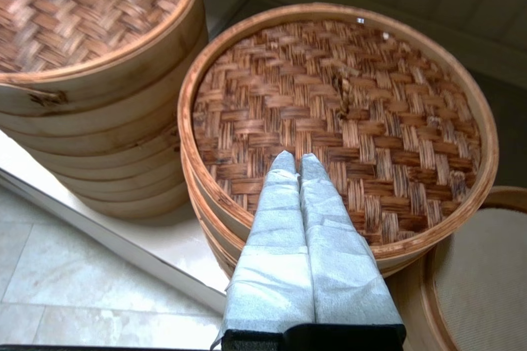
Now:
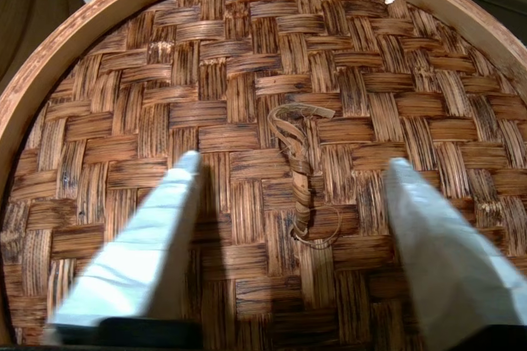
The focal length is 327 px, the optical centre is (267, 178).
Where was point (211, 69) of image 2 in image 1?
[297, 55]
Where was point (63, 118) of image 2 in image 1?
[223, 69]
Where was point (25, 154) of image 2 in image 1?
[204, 82]
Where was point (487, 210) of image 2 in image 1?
[433, 121]
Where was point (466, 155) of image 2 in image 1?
[423, 99]
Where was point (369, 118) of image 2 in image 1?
[375, 79]
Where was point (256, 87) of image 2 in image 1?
[319, 63]
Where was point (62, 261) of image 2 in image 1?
[224, 122]
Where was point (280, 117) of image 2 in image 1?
[331, 74]
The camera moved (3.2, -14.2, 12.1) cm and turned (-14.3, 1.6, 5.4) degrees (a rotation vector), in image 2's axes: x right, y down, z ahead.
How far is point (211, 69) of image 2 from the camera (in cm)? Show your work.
Match in image 1: (297, 55)
Lens distortion: small
Corrected for the turn = (297, 55) rotated by (14.3, -1.6, -5.4) degrees = (274, -52)
Disparity in y = -52 - 69 = -121 px
Pixels from centre = -52 - 178 = -230 px
Depth = (focal length * move down - pixels from centre * move ahead) / disparity = (327 * (-14.2) - (-230) * 12.1) / (-121) = (-4643.4 - (-2783)) / (-121) = -1860.4 / (-121) = 15.4 cm
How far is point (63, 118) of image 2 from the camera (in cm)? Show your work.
Match in image 1: (223, 69)
Lens distortion: small
Corrected for the turn = (223, 69) rotated by (14.3, -1.6, -5.4) degrees = (192, -27)
Disparity in y = -27 - 118 = -145 px
Pixels from centre = -27 - 178 = -205 px
Depth = (focal length * move down - pixels from centre * move ahead) / disparity = (327 * (-14.2) - (-205) * 12.1) / (-145) = (-4643.4 - (-2480.5)) / (-145) = -2162.9 / (-145) = 14.9 cm
